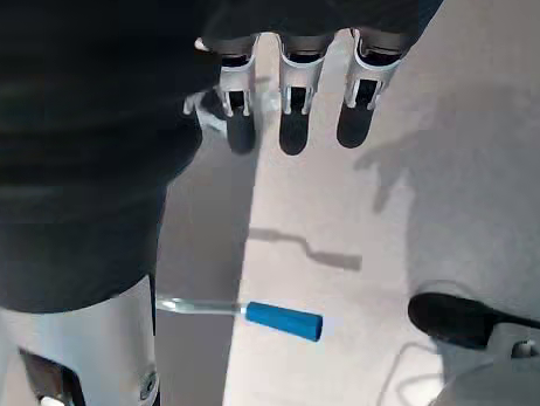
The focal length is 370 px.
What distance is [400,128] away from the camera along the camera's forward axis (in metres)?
0.649

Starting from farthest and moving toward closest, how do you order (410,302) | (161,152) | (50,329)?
(410,302)
(50,329)
(161,152)

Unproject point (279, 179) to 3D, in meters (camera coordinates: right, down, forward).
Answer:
(0.018, -0.043, 0.683)

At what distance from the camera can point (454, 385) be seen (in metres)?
0.253

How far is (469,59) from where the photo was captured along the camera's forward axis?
25.40 inches

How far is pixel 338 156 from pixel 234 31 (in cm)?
60.5

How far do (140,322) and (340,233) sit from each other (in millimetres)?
547

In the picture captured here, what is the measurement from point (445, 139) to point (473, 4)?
0.792ft

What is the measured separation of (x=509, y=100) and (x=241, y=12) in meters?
0.677

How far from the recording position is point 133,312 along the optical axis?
4.17 inches

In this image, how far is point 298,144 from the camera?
7.79 inches

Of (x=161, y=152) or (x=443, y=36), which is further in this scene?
(x=443, y=36)

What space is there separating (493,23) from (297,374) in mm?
666

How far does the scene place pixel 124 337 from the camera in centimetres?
10.8

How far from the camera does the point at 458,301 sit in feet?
1.873

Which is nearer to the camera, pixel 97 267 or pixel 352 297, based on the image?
pixel 97 267

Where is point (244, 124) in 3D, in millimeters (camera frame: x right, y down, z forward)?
(-12, -37, 175)

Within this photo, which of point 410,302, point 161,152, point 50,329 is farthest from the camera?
point 410,302

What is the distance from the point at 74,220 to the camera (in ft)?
0.208

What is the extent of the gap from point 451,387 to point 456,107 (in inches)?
20.13

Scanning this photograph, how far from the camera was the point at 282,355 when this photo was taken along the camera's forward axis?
615 millimetres

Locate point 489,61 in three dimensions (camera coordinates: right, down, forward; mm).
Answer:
(357, -230, 635)

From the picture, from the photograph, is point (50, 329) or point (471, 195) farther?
point (471, 195)
